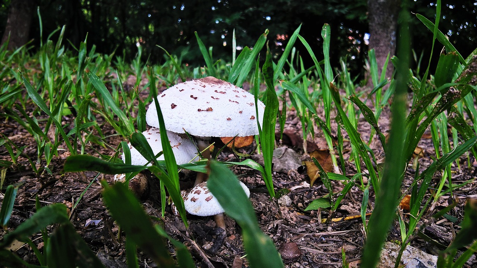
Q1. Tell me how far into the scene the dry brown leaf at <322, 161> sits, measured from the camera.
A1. Roughly 42.2 cm from the viewpoint.

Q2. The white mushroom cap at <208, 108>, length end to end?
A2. Maybe 11.0 cm.

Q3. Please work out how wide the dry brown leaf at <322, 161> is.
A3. About 3.5 cm.

